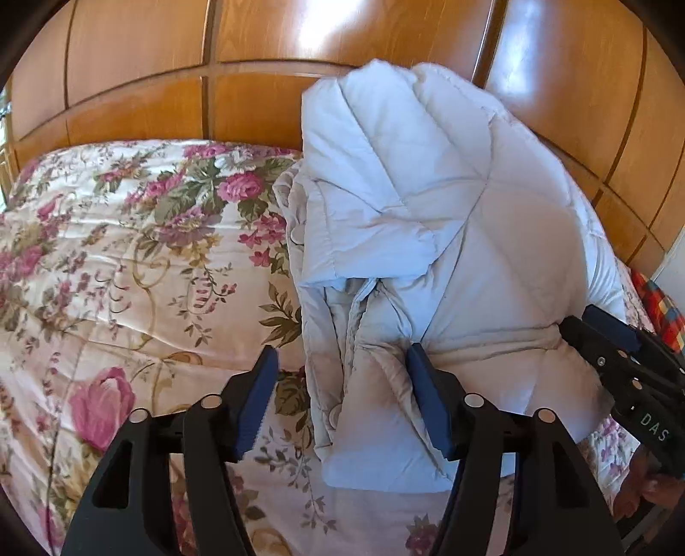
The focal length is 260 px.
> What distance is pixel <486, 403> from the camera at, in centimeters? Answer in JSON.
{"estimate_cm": 7}
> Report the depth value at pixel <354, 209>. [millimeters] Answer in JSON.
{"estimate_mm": 133}
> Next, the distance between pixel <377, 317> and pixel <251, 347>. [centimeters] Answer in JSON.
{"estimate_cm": 8}
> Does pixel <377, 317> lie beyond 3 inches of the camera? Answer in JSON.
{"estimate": true}
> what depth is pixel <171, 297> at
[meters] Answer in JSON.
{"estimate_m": 0.16}
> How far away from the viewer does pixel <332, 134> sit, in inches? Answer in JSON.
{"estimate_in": 5}
